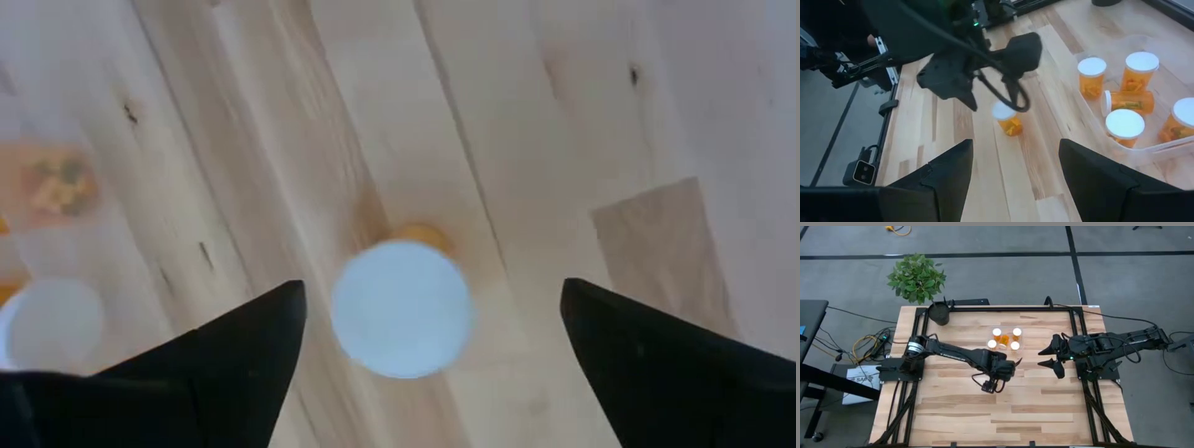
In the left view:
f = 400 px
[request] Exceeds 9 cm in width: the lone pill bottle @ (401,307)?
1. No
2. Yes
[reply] 1.
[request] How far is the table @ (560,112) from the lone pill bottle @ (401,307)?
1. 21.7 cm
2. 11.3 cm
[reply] 2.
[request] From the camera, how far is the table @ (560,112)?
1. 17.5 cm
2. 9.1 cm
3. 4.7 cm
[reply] 1.
